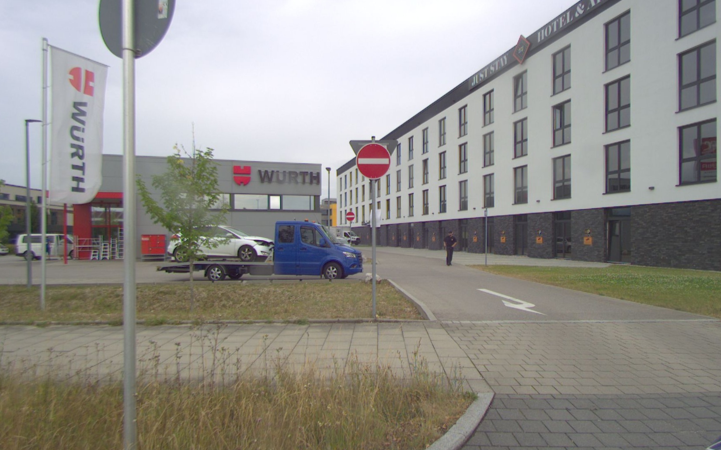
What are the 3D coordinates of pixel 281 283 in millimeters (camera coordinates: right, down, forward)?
(-2784, 2001, 15466)

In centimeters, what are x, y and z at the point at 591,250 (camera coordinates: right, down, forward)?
(1296, 140, 2398)

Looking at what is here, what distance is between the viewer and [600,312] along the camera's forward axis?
7.30 meters

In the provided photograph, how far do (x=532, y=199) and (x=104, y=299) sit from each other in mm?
24995

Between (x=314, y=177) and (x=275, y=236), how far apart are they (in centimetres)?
1566

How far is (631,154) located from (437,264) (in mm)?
11340

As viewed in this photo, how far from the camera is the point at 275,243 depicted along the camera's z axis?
54.2 feet

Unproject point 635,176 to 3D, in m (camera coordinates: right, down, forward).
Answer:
(13.65, -2.29, 21.20)

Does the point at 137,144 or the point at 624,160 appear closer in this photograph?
the point at 137,144

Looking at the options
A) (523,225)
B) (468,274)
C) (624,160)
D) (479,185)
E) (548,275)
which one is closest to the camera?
(548,275)

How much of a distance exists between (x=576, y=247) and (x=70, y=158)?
24.5 metres

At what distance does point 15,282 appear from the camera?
16.7 m

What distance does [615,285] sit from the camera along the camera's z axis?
1144 centimetres

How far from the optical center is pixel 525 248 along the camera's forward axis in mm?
30013

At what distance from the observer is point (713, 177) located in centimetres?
1779

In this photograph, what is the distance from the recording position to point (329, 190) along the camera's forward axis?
1103 inches

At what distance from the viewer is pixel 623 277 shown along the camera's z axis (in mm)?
13212

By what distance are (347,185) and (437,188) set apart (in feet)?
126

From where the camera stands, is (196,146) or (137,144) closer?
(137,144)

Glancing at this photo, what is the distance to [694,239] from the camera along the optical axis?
18.4 meters

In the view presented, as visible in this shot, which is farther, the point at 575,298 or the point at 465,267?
the point at 465,267

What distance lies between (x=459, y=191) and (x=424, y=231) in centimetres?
880

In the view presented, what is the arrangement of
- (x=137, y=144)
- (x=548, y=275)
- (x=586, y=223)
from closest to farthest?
(x=137, y=144) < (x=548, y=275) < (x=586, y=223)
